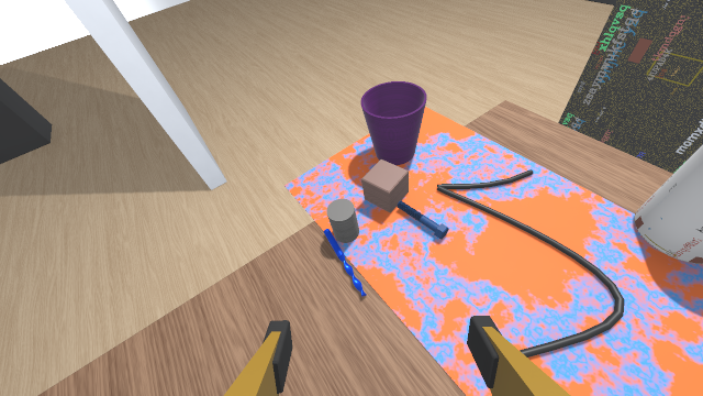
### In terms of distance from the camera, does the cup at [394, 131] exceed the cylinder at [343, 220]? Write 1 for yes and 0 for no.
1

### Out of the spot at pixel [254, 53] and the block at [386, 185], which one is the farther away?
the spot at pixel [254, 53]

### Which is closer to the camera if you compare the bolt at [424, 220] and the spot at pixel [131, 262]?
the bolt at [424, 220]

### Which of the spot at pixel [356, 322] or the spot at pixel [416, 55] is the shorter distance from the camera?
the spot at pixel [356, 322]

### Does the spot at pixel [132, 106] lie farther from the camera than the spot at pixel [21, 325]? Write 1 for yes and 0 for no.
1

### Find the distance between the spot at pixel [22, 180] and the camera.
around 160.5 cm

